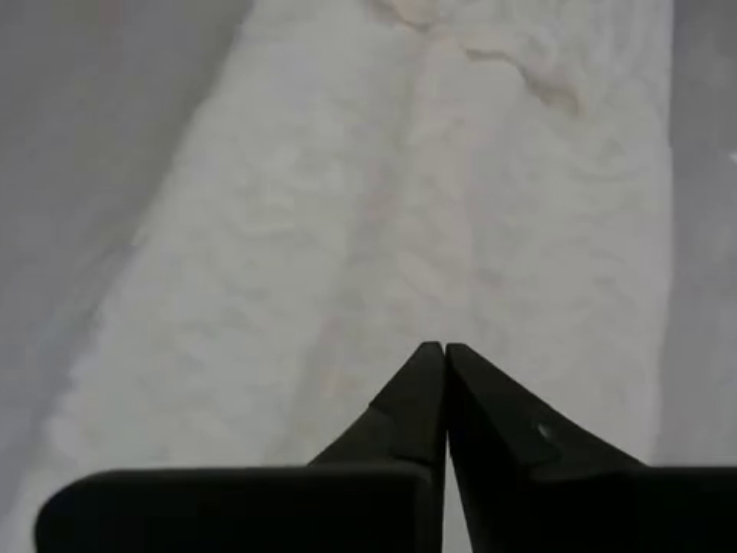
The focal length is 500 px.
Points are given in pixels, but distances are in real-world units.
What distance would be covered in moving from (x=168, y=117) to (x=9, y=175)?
7.0 centimetres

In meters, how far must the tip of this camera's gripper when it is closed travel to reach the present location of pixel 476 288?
0.117

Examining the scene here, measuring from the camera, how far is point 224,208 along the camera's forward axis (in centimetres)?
22.5

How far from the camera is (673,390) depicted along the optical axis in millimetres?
219

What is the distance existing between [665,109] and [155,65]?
11.15 inches

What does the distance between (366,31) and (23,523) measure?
10.46 inches

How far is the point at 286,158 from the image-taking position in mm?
238

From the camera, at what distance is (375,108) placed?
25.5 centimetres

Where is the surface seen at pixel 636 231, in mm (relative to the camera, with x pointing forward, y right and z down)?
(245, 137, -23)

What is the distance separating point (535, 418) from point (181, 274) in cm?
17.6

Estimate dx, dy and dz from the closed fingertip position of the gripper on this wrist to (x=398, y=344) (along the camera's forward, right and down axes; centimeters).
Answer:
(10.1, -0.4, 0.9)

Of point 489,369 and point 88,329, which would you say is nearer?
point 489,369

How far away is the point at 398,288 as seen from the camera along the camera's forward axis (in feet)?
0.721

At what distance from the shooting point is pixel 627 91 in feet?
0.933

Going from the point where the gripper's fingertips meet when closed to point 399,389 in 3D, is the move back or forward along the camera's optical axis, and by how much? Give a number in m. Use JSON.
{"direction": "back", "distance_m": 0.028}

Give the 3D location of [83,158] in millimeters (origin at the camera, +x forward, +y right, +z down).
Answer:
(228, -126, -52)

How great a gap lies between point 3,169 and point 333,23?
0.174 m

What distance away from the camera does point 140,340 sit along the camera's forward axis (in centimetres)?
20.0

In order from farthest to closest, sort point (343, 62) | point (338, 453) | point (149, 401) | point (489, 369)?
point (343, 62), point (149, 401), point (489, 369), point (338, 453)

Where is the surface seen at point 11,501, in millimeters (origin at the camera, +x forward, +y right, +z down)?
(175, -122, 77)

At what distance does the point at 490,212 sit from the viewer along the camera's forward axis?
0.236 metres

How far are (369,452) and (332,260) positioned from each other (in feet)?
0.537

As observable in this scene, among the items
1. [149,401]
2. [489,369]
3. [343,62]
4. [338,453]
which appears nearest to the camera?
[338,453]

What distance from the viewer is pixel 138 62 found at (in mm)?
251

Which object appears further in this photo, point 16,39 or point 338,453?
point 16,39

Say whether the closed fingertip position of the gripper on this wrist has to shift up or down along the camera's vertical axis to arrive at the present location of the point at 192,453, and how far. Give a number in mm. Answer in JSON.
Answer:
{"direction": "down", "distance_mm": 46}

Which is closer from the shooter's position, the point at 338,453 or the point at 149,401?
the point at 338,453
